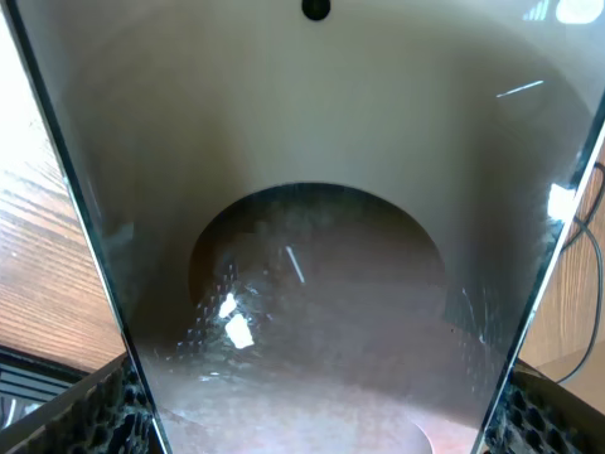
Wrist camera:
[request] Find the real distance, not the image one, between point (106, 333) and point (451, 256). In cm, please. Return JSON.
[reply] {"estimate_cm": 46.1}
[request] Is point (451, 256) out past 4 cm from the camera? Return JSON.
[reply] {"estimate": true}
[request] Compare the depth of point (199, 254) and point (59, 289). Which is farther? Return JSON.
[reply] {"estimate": "point (59, 289)"}
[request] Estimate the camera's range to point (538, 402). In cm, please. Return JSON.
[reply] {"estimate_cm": 6.9}
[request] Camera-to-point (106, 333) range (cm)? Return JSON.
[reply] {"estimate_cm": 44.9}
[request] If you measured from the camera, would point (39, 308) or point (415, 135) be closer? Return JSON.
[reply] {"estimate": "point (415, 135)"}
